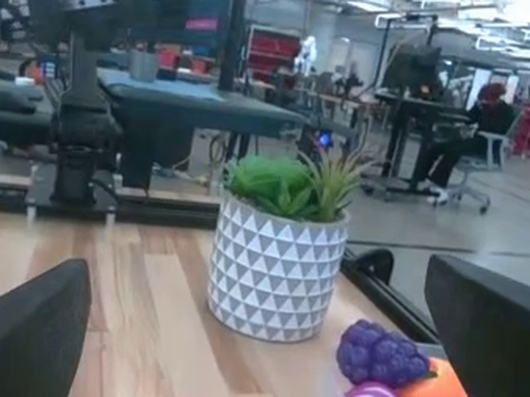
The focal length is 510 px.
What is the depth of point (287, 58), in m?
5.129
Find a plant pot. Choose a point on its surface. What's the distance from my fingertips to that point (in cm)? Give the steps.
Where the fingertips would meet: pixel (261, 276), depth ≈ 10.9 cm
Plant pot: pixel (278, 254), depth ≈ 46.5 cm
Forward = object depth - fingertip depth = 46.5 - 10.9 = 35.6 cm
Right of the fingertips ≈ 5.0 cm
Down from the fingertips ≈ 4.1 cm
Straight-line distance = √(forward² + right² + down²) = √(35.6² + 5.0² + 4.1²) = 36.2 cm
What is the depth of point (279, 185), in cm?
48.2
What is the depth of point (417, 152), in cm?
476.9
